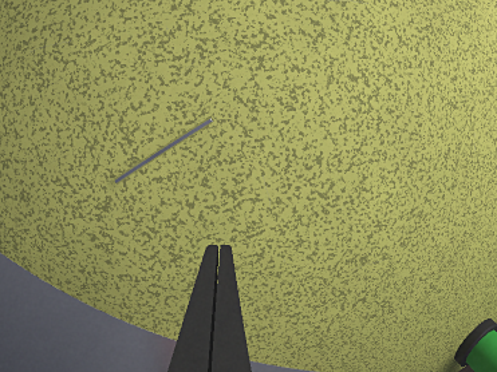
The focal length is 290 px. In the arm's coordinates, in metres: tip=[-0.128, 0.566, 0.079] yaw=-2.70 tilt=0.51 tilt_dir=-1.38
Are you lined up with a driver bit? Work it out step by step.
Driver bit: at (164, 150)
Spot straight below the gripper: (212, 193)
Error right in the picture ≈ -0.030 m
Error up in the picture ≈ 0.031 m
Picture right, in the arm's axes = (cos(yaw), sin(yaw)) = (cos(-2.70), sin(-2.70)) = (-0.904, -0.427)
Picture up, in the arm's axes = (-sin(yaw), cos(yaw)) = (0.427, -0.904)
Move = error right × picture right + error up × picture up = -0.030 × (-0.904, -0.427) + 0.031 × (0.427, -0.904) = (0.040, -0.015) m
Goal = tip + move = (-0.128, 0.566) + (0.040, -0.015) = (-0.088, 0.551) m
Length of the move = √(0.040² + (-0.015)²) = 0.043 m
Lined up (within 0.02 m)? 0.043 ≥ 0.02, so no
